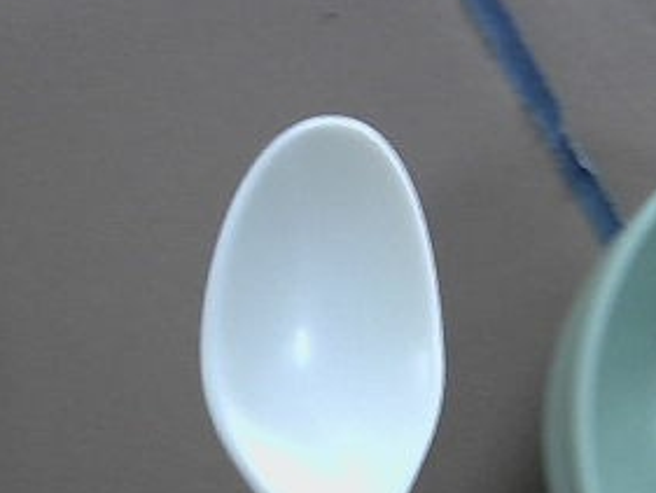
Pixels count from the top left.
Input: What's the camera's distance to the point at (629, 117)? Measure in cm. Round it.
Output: 29
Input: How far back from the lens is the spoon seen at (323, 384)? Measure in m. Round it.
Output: 0.19
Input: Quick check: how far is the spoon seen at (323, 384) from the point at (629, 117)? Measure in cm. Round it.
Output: 14
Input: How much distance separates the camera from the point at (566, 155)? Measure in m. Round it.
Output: 0.29
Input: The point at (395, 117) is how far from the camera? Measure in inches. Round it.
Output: 11
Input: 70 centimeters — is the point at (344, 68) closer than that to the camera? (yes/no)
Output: yes
